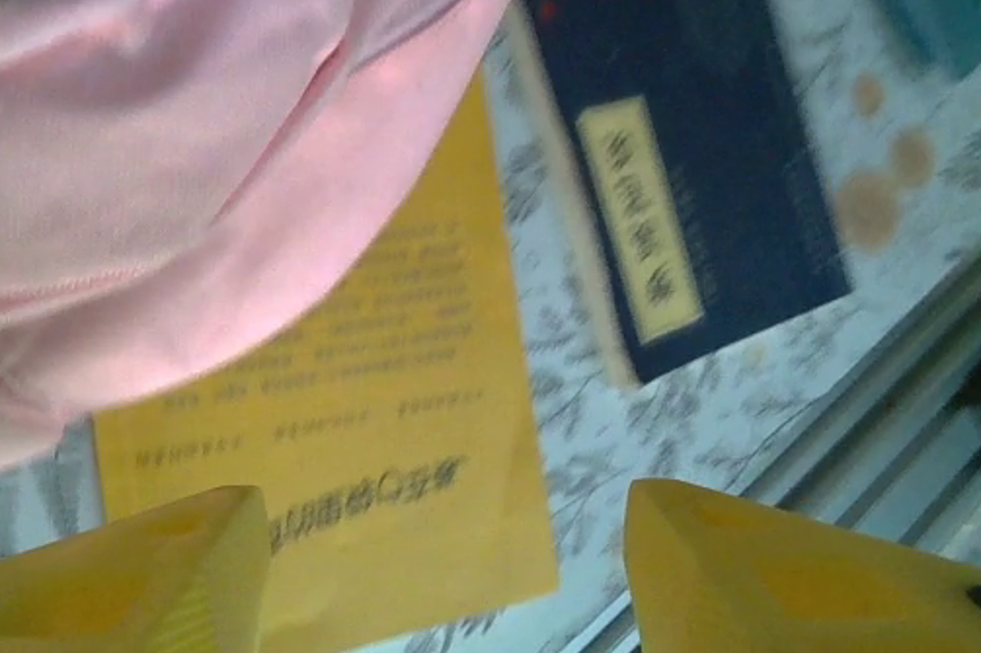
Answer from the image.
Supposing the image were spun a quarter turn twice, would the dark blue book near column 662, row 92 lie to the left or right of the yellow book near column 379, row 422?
left

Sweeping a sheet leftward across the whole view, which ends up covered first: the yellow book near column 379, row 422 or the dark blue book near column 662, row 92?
the dark blue book

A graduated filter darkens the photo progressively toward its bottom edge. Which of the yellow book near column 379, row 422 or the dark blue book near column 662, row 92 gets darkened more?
the yellow book

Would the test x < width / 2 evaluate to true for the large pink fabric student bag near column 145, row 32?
yes

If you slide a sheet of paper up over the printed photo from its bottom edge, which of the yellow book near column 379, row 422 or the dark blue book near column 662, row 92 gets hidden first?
the yellow book

